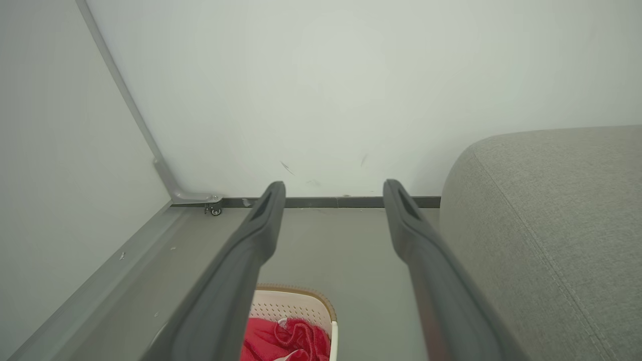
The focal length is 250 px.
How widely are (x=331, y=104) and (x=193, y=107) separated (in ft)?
1.509

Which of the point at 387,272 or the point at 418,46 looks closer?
the point at 418,46

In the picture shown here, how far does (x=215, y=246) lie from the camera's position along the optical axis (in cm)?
85.5

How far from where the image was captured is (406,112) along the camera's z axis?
0.681m

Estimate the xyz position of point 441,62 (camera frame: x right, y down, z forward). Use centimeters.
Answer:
(28.9, -33.6, 59.2)

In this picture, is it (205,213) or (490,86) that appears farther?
(205,213)

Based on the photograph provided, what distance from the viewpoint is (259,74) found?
70.1 centimetres

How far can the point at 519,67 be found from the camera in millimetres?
561

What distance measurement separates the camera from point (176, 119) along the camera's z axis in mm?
844

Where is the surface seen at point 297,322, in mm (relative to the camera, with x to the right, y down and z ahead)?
(-54, 263, 531)

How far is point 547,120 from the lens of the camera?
614mm

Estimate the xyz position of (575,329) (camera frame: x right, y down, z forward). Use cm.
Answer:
(23.0, 11.7, 21.2)

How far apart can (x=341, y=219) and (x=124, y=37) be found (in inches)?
35.03

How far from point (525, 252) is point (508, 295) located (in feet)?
0.181

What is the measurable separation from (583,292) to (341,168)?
665mm

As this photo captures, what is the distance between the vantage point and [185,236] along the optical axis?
0.923 m

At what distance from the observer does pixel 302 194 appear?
93.2cm

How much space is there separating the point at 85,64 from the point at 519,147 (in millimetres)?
1140

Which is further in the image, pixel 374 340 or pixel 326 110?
pixel 326 110

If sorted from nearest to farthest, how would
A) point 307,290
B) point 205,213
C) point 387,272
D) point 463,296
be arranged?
point 463,296, point 307,290, point 387,272, point 205,213

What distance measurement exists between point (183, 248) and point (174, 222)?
0.606ft

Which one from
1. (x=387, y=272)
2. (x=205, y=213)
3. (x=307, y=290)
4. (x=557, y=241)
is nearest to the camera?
(x=557, y=241)

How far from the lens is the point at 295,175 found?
885mm
